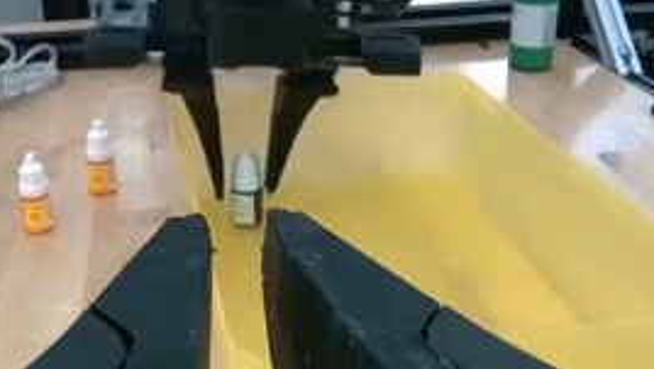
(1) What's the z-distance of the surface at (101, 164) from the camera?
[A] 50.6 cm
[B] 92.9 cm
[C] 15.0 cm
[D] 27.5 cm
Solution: A
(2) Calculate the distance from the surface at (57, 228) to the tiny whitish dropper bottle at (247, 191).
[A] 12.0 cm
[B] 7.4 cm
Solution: A
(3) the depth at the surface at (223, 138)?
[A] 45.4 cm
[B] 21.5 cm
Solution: A
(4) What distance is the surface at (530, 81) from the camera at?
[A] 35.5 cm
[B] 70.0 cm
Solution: B
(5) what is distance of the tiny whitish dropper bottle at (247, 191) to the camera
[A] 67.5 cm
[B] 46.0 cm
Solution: B
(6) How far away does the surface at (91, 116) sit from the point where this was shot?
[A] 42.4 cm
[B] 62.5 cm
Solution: B
